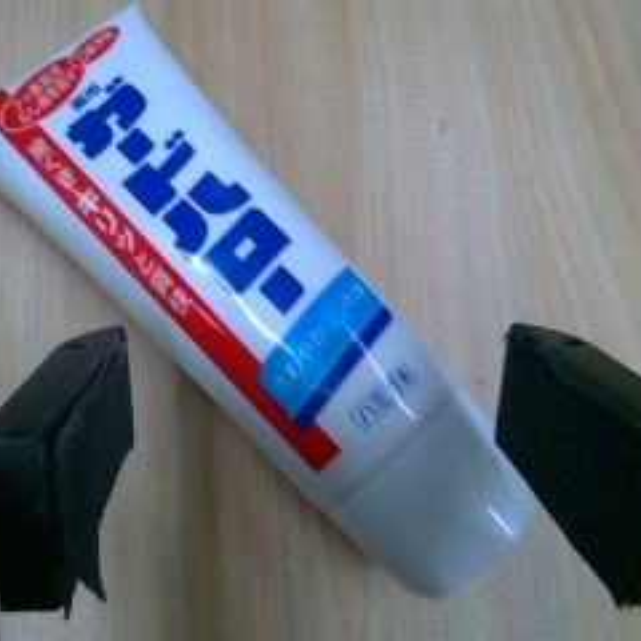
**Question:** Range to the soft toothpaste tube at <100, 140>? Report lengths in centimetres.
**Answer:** 13 centimetres

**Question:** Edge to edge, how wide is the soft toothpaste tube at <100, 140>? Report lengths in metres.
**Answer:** 0.04 metres

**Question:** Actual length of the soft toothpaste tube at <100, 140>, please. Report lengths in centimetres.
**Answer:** 14 centimetres

